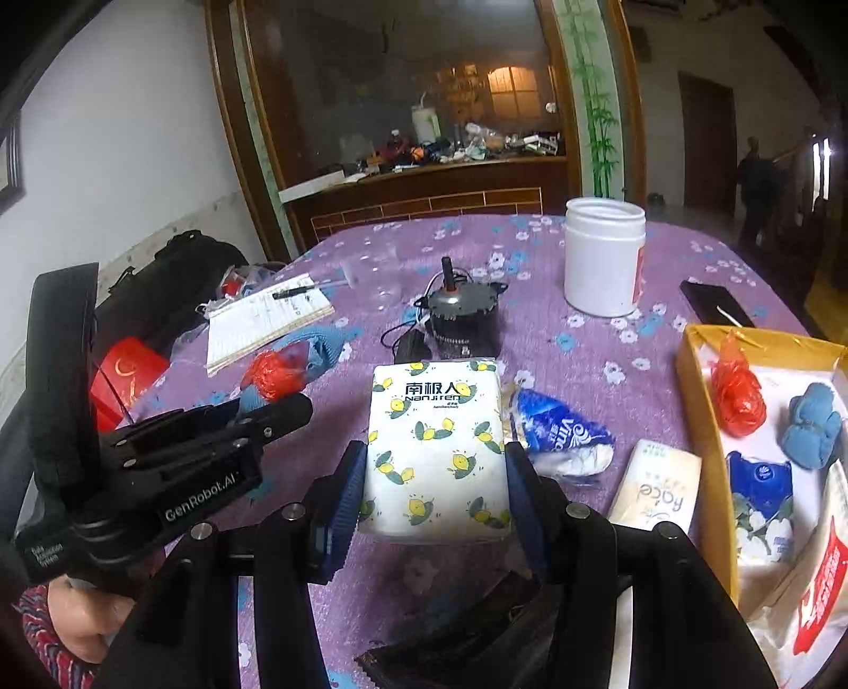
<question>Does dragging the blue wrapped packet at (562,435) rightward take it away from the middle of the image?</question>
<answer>Yes.</answer>
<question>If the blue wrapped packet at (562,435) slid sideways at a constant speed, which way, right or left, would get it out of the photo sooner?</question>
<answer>Right.</answer>
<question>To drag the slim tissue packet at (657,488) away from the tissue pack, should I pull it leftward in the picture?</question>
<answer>No.</answer>
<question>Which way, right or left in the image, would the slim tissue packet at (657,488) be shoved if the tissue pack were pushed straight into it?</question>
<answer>Right.</answer>
